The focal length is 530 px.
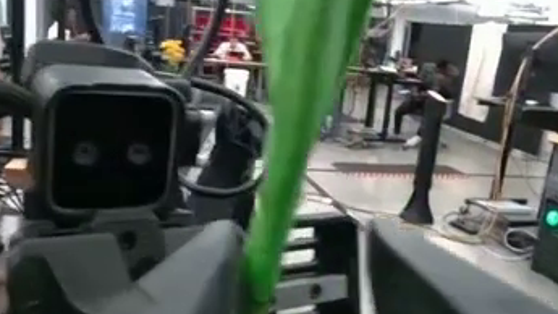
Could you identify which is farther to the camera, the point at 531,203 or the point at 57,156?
the point at 531,203

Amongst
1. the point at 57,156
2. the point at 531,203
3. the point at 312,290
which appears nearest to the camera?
the point at 57,156

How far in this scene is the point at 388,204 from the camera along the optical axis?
4.201 m

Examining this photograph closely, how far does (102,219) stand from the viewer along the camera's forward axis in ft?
0.555

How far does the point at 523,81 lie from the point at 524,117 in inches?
9.88

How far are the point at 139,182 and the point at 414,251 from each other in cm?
11.7

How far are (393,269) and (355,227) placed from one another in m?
0.113

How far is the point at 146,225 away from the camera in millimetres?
171

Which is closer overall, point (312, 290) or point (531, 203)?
point (312, 290)

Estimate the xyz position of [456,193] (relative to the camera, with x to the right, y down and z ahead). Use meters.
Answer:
(1.491, 0.306, 4.554)

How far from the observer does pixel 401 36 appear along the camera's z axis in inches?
211.33

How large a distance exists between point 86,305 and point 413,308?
0.281ft

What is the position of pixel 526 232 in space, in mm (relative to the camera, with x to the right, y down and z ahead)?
(1687, 515, 3724)

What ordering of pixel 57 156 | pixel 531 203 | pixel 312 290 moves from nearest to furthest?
pixel 57 156, pixel 312 290, pixel 531 203

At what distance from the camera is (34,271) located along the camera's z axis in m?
0.136

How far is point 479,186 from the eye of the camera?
470.6cm

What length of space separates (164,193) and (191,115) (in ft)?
0.097

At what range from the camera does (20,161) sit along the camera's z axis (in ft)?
5.458

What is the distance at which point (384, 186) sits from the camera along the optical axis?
4.622 metres

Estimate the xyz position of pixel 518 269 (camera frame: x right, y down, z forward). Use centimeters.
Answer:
(147.3, 69.5, 335.7)

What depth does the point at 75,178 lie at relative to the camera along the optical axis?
172 millimetres
